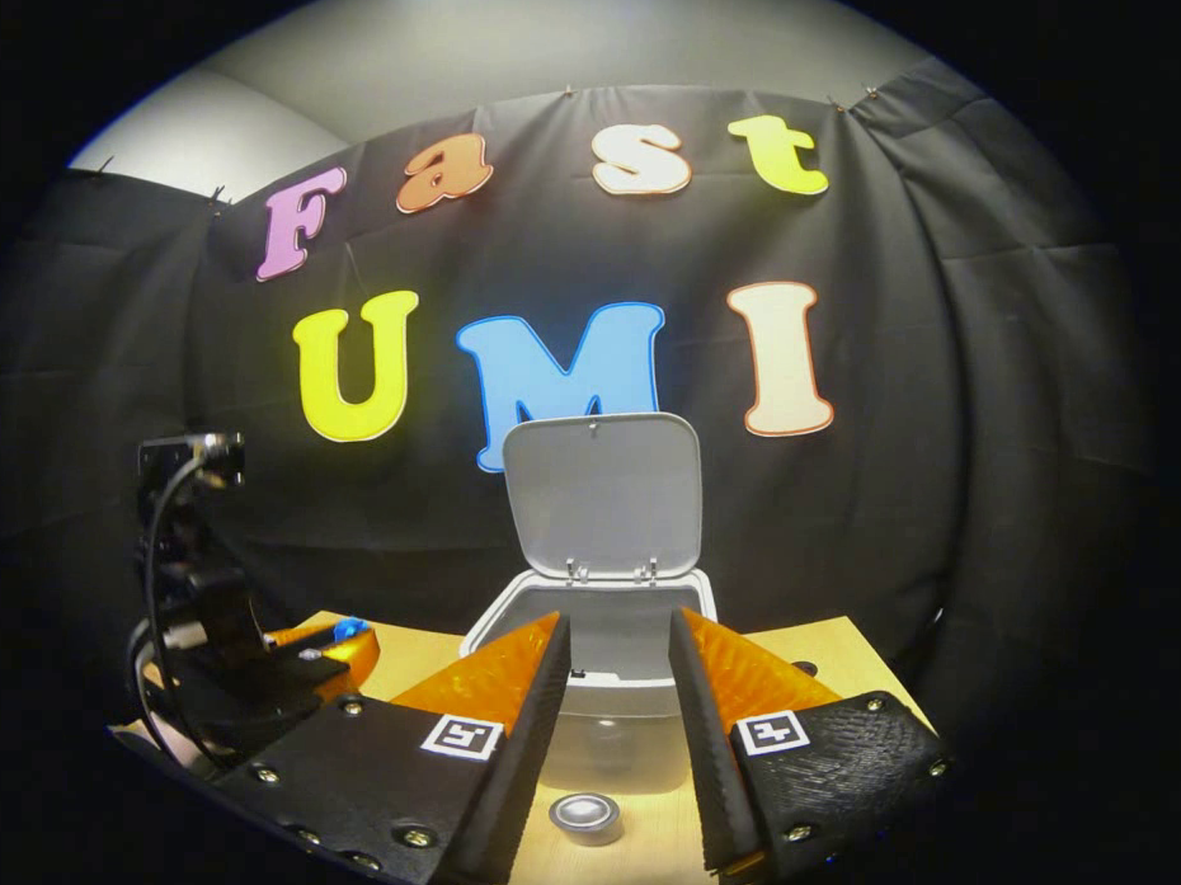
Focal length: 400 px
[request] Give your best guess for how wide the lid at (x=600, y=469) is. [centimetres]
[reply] 20 cm.
